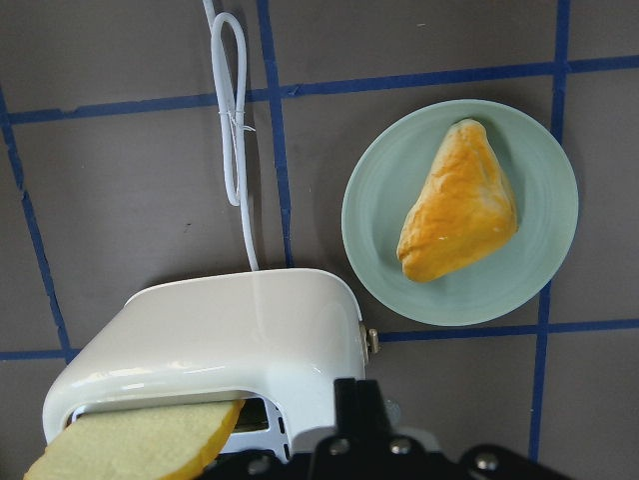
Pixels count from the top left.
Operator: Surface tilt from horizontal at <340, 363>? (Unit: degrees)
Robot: 83°
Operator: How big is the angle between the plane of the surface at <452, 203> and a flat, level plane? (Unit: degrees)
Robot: 14°
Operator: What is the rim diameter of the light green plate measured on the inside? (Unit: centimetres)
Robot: 19.1 centimeters
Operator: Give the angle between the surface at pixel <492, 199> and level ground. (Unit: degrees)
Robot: 30°
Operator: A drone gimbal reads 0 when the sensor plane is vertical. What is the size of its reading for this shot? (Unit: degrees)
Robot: 72°
